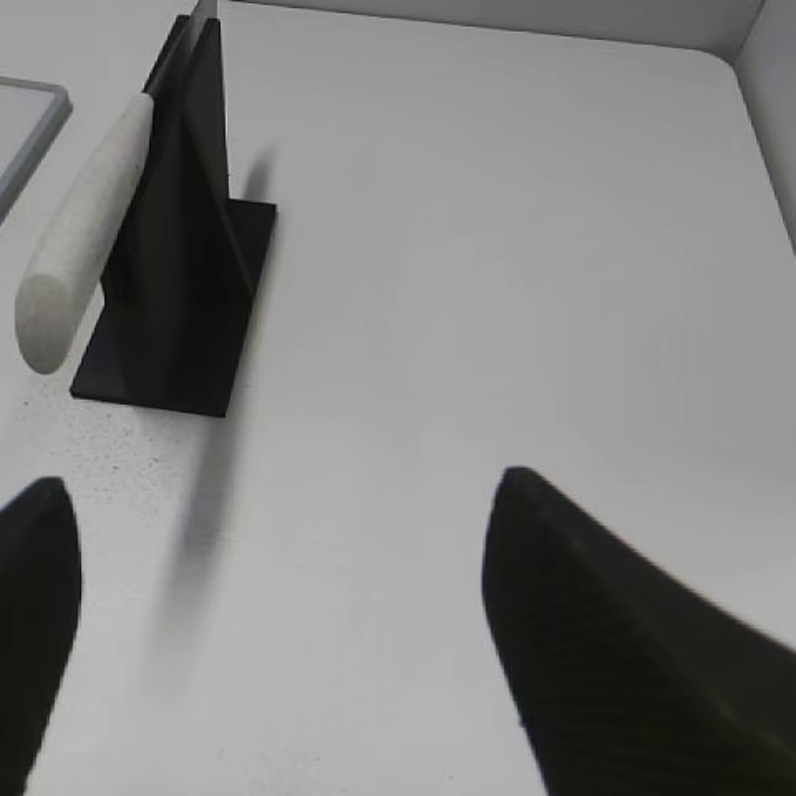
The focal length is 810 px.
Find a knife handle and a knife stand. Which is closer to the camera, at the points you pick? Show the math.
Knife handle: at (55, 291), depth ≈ 24.7 cm
Knife stand: at (181, 277), depth ≈ 38.7 cm
Depths: 24.7 < 38.7
Closer to the camera: knife handle
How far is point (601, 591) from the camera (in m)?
0.086
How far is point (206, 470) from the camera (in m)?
0.380
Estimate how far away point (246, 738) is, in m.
0.309
